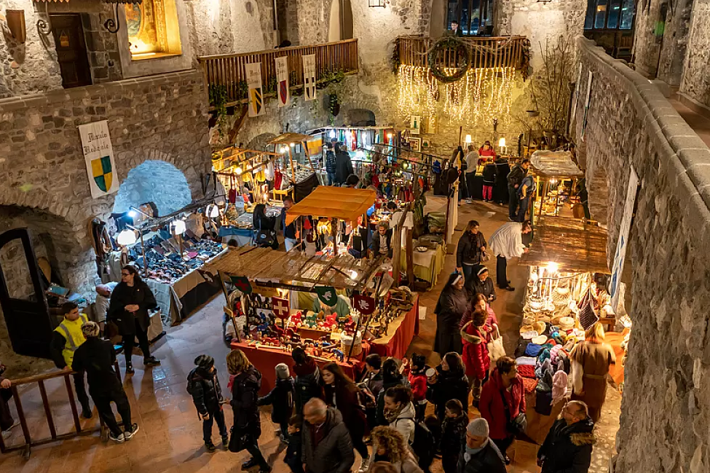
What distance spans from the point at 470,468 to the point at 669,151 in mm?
2638

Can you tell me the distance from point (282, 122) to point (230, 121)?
2.37 metres

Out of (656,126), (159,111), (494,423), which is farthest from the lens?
(159,111)

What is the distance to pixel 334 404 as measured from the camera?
18.3 feet

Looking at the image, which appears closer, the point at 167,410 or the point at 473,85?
the point at 167,410

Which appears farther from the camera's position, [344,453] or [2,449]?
[2,449]

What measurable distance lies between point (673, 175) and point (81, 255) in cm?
890

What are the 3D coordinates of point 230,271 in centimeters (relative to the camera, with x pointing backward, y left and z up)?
(-740, 158, -44)

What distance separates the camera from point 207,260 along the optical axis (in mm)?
10405

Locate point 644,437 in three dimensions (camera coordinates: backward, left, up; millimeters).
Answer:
(-2882, -1467, -1019)

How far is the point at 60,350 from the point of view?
7009 millimetres

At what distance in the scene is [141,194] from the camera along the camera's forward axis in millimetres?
12894

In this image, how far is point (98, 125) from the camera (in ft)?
31.0

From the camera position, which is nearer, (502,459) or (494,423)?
(502,459)

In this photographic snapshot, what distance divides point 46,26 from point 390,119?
11713 millimetres

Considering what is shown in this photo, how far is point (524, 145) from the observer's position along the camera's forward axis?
1835 cm

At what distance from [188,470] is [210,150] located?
7628 mm

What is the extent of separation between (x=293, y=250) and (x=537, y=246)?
332 centimetres

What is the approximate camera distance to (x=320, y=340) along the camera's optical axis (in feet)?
25.0

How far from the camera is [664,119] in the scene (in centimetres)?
390

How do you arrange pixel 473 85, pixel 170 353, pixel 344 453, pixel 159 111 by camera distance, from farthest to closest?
pixel 473 85 → pixel 159 111 → pixel 170 353 → pixel 344 453

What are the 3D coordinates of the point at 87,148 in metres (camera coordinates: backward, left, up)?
(-9.30, 4.23, 1.39)

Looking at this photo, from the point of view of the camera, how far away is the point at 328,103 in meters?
18.4
